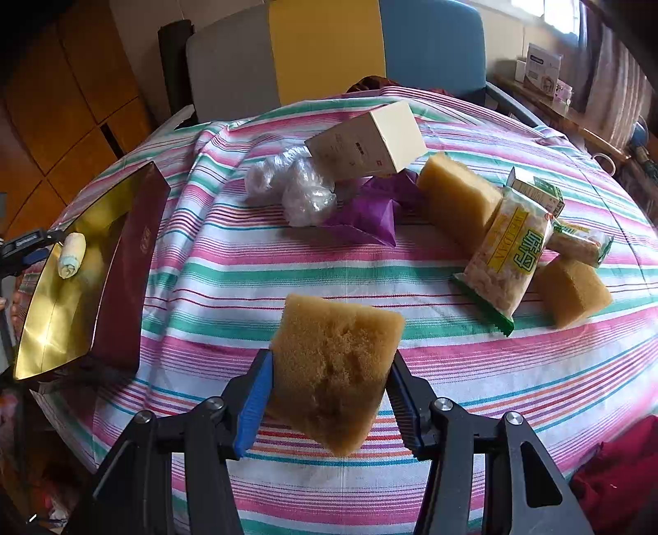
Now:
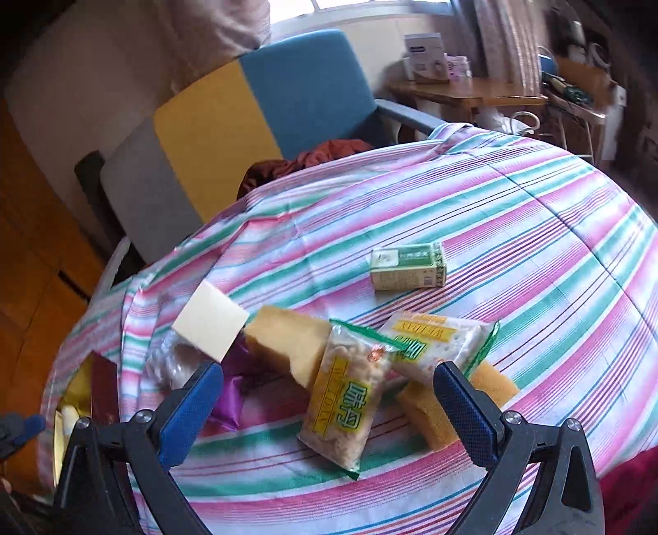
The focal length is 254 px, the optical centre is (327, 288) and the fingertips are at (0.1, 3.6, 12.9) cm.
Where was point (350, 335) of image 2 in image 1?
[525, 199]
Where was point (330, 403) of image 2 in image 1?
[509, 243]
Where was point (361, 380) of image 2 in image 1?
[537, 232]
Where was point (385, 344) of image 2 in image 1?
[551, 216]
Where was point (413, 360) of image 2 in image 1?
[568, 236]
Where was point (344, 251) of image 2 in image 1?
[478, 162]
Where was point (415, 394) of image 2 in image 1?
[566, 263]
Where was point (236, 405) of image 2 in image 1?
[393, 228]
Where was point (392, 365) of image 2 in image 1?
[552, 235]
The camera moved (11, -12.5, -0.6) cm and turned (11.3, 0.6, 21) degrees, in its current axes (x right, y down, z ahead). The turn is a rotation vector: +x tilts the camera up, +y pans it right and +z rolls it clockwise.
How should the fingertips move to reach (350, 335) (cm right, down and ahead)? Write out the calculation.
In image 1: (525, 199)
Lens distortion: too large to triangulate
Depth by eye: about 16.9 cm
Right of the camera = (x - centre x) * depth / focal length = (350 - 327) * 16.9 / 254 = 1.5 cm
Down from the camera = (y - centre y) * depth / focal length = (335 - 288) * 16.9 / 254 = 3.1 cm
Offset = (right, down, depth) - fingertips = (1.5, 3.1, 16.9) - (0.1, 3.6, 12.9) = (1.4, -0.5, 4.0) cm
Between the fingers? no
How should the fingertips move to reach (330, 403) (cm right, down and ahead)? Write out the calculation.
In image 1: (509, 243)
Lens distortion: too large to triangulate
Depth by eye: about 15.9 cm
Right of the camera: about 0.2 cm
Down from the camera: about 7.8 cm
Offset = (right, down, depth) - fingertips = (0.2, 7.8, 15.9) - (0.1, 3.6, 12.9) = (0.1, 4.2, 3.0) cm
Between the fingers? no
